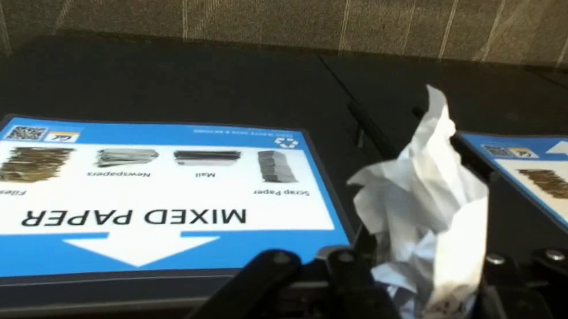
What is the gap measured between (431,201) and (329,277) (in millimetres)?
37

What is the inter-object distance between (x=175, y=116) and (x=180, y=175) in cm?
12.5

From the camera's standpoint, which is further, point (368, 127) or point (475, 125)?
point (475, 125)

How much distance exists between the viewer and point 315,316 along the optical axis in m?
0.11

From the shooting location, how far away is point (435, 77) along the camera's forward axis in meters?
0.74

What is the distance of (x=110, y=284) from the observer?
0.24m

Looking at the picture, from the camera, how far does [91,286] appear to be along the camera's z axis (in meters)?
0.24

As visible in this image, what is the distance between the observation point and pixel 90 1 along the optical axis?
2.505ft

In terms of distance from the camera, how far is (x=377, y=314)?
0.09 metres

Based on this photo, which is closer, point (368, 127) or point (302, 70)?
point (368, 127)

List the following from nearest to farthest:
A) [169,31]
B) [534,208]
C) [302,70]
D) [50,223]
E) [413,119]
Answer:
[50,223], [534,208], [413,119], [302,70], [169,31]

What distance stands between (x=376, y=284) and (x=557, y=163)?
0.46m

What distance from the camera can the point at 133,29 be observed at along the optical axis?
79.4cm

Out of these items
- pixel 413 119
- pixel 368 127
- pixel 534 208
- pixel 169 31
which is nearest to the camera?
pixel 534 208

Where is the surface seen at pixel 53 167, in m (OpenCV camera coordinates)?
(-0.180, 0.007, 0.343)

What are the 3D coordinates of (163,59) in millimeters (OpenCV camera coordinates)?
(-178, -147, 647)

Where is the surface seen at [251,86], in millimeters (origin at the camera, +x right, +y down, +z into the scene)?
(-43, -98, 581)

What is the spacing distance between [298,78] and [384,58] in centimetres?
32.8

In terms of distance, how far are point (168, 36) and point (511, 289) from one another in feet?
2.64

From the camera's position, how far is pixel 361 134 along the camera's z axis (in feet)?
1.46

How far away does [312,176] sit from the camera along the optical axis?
374mm

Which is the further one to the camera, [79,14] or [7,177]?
[79,14]

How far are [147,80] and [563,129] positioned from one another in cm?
55.8
